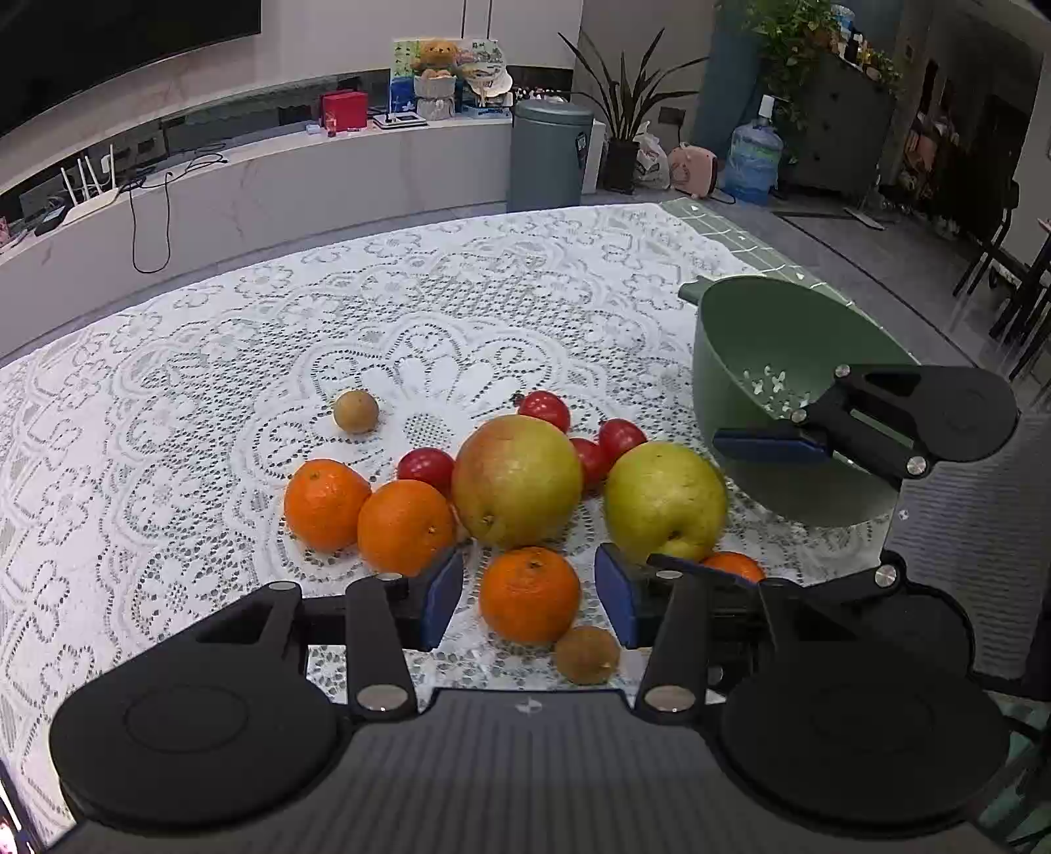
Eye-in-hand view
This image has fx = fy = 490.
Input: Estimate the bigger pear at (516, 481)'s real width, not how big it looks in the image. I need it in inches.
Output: Roughly 2.5 inches.
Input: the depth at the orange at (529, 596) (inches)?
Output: It's 7.7 inches away.
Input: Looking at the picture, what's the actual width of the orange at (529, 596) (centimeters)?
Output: It measures about 4.4 centimeters.
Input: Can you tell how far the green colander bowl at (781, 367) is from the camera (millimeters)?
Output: 358 millimeters or so.
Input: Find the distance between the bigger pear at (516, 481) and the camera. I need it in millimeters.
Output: 212 millimeters, roughly.
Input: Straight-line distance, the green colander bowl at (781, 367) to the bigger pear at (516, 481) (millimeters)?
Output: The distance is about 268 millimeters.
